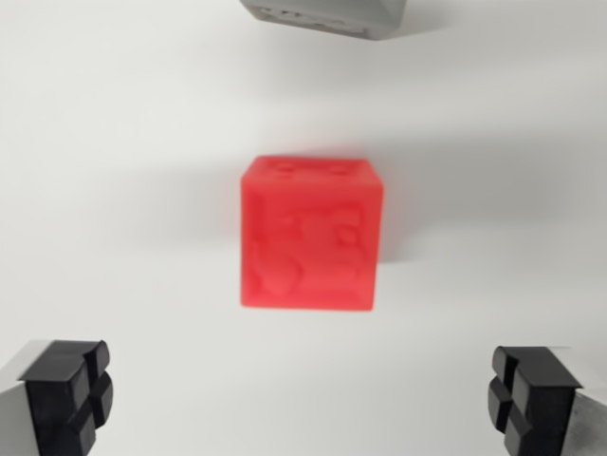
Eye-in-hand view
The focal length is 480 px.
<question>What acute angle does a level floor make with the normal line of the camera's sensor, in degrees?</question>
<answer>73°</answer>
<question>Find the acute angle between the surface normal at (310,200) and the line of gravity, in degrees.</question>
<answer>2°</answer>
